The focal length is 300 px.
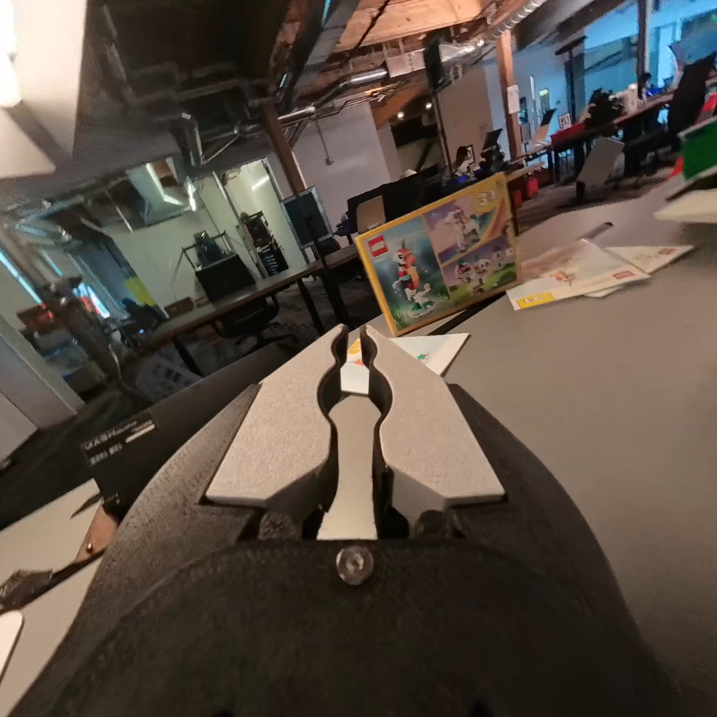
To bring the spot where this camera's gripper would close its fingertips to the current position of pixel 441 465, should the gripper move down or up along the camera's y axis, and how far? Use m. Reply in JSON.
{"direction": "down", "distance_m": 0.040}

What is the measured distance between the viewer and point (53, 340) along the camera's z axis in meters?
4.20

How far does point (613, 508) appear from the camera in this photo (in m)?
0.15

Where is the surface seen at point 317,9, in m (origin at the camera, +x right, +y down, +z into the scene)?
(-0.397, -3.423, 2.948)

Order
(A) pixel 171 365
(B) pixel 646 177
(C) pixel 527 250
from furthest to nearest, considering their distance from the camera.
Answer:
(B) pixel 646 177, (A) pixel 171 365, (C) pixel 527 250

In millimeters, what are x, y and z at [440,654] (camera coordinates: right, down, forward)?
(11, 40, 41)

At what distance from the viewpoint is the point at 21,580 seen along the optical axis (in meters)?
0.27

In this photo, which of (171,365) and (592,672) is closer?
(592,672)

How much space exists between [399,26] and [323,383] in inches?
273.01

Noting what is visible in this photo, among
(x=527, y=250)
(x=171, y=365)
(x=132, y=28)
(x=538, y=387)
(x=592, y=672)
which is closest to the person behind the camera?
(x=592, y=672)

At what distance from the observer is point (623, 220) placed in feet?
1.60

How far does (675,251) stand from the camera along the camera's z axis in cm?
33.1

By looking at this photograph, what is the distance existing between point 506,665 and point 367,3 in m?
5.98

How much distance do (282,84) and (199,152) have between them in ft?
5.02

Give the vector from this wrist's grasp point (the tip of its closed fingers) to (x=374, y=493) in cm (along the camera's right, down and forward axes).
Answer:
(1.1, 10.7, 5.4)

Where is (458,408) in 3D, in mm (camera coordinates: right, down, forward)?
(29, 14, 87)

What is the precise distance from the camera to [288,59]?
374.1cm

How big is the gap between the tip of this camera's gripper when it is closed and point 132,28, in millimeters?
4665

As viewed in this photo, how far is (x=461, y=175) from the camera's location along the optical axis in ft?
13.44

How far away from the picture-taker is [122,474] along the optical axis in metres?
0.35

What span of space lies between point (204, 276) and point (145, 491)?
10.443 ft

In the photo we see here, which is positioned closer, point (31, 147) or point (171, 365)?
point (31, 147)

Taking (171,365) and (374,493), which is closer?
(374,493)

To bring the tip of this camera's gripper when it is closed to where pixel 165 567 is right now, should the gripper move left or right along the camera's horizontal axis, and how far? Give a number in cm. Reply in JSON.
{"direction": "left", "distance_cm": 3.4}

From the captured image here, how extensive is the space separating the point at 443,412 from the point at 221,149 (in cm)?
602.6

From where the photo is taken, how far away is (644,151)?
3425 millimetres

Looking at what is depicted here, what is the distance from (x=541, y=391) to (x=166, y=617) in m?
0.25
